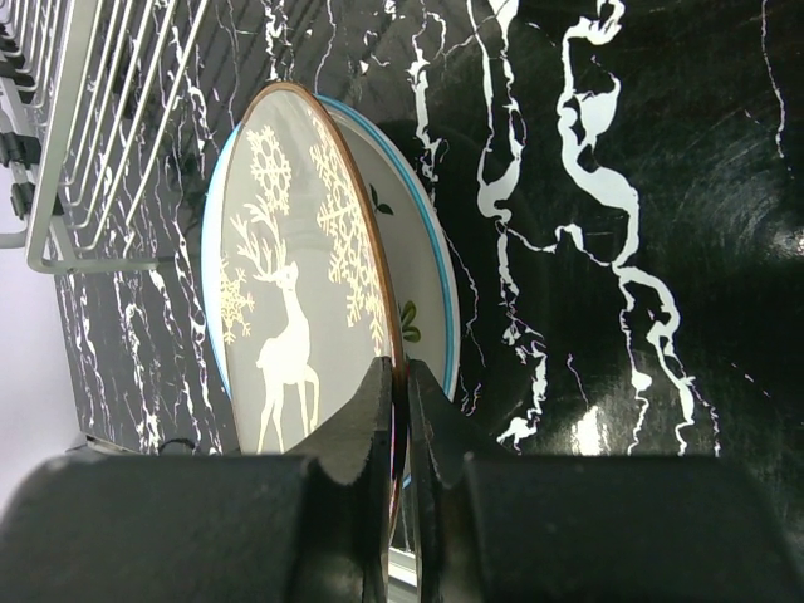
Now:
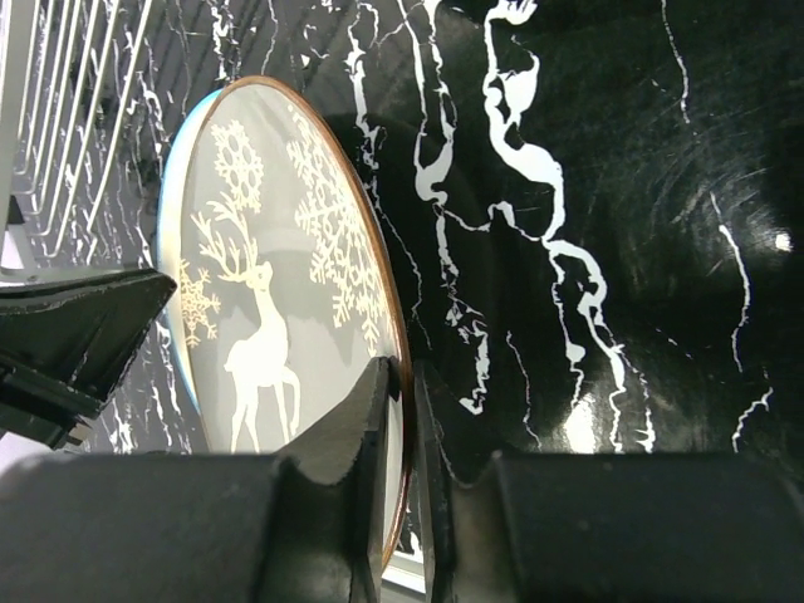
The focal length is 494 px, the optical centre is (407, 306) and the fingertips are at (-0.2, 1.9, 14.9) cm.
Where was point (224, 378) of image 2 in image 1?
[255, 375]
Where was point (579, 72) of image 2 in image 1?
[664, 98]
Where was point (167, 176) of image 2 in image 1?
[213, 179]
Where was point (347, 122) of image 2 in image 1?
[406, 132]
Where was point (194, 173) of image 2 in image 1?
[232, 176]
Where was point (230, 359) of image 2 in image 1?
[261, 357]
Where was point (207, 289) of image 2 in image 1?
[243, 288]
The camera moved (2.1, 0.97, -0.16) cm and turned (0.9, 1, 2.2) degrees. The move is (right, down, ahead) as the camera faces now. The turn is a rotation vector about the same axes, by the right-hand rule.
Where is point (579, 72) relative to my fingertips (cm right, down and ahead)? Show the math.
Same point in image 1: (664, 98)
Lens distortion: small
Corrected for the turn = (664, 98) rotated by (-0.9, -1, -2.2) degrees = (644, 99)
Disparity in x = 644 - 579 = 65 px
Pixels from centre = 644 - 407 = 237 px
Depth = (focal length * move right - pixels from centre * move ahead) / disparity = (494 * 2.1 - 237 * (-0.16)) / 65 = (1037.4 - (-37.92)) / 65 = 1075.32 / 65 = 16.5 cm
Right of the camera ≈ 5.9 cm
Down from the camera ≈ -8.0 cm
Offset = (right, down, depth) - fingertips = (5.9, -8.0, 16.5) - (-0.2, 1.9, 14.9) = (6.1, -9.9, 1.6) cm
Between the fingers? no
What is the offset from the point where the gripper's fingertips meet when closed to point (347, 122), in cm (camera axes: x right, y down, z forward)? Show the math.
Same point in image 1: (406, 132)
Lens distortion: small
Corrected for the turn = (406, 132) rotated by (-0.9, -1, -2.2) degrees = (391, 141)
Disparity in x = 391 - 347 = 44 px
Pixels from centre = 391 - 407 = -16 px
Depth = (focal length * move right - pixels from centre * move ahead) / disparity = (494 * 2.1 - (-16) * (-0.16)) / 44 = (1037.4 - 2.56) / 44 = 1034.84 / 44 = 23.5 cm
Right of the camera = (x - centre x) * depth / focal length = (347 - 407) * 23.5 / 494 = -2.9 cm
Down from the camera = (y - centre y) * depth / focal length = (122 - 306) * 23.5 / 494 = -8.8 cm
Offset = (right, down, depth) - fingertips = (-2.9, -8.8, 23.5) - (-0.2, 1.9, 14.9) = (-2.7, -10.7, 8.6) cm
Between the fingers? no
